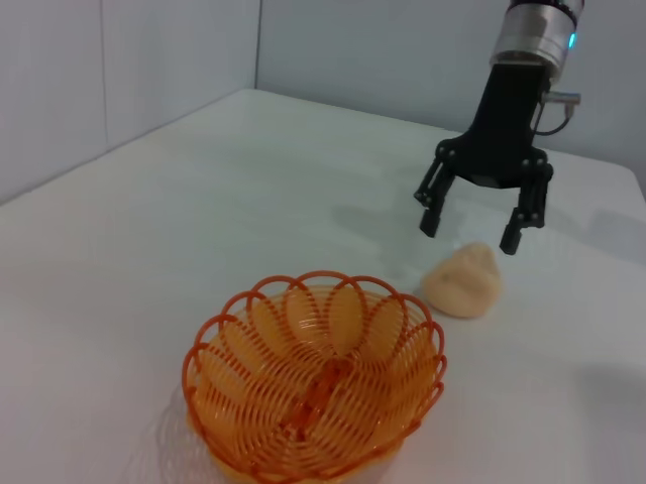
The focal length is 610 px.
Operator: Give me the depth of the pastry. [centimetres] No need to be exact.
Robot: 48
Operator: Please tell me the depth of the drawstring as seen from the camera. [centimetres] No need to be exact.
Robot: no drawstring in this image
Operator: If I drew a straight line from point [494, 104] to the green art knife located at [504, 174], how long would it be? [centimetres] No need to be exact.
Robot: no green art knife in this image
